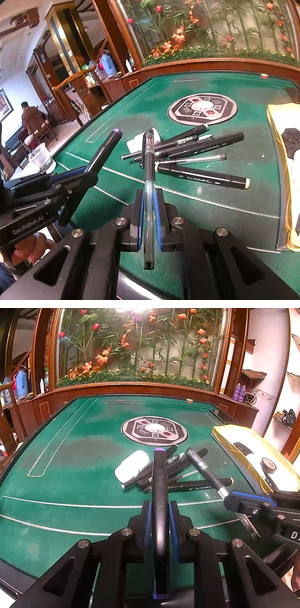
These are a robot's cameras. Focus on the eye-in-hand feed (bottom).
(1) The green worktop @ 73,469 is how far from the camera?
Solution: 25.4cm
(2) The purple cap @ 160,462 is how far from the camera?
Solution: 14.3cm
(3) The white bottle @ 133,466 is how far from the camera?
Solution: 23.1cm
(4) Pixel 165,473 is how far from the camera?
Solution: 13.6cm
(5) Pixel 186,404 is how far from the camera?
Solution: 67.9cm
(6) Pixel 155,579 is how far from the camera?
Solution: 7.7cm
